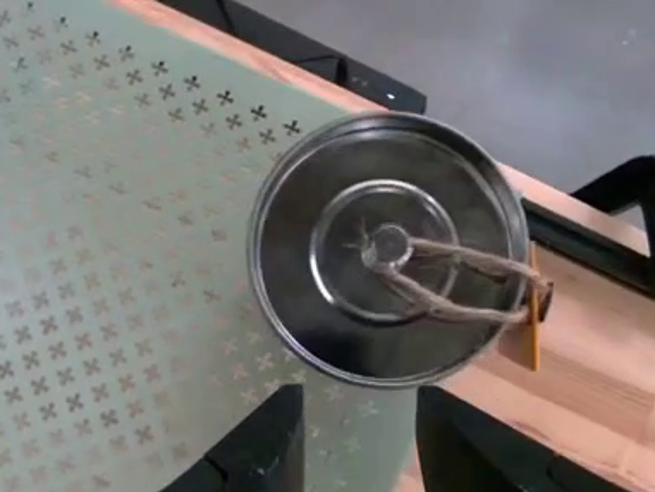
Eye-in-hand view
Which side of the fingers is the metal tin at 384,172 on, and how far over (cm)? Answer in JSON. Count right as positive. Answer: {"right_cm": 0.8}
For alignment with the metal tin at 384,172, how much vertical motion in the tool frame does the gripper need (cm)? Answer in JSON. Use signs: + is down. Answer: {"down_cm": -3.7}
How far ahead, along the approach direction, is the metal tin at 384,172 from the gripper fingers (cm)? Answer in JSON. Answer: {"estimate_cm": 6.2}
